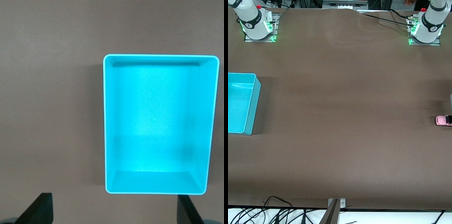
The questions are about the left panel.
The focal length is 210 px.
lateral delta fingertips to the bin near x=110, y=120 3.5 cm to the left
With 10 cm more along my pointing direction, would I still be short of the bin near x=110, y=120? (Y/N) Y
